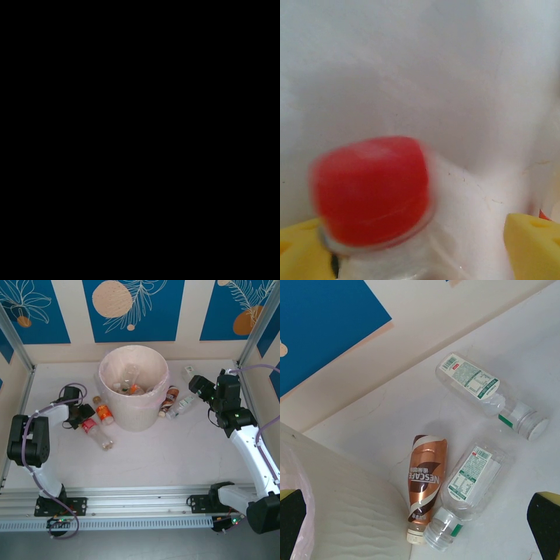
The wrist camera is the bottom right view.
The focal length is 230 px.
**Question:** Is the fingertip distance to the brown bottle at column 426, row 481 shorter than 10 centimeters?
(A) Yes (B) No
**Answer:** (B)

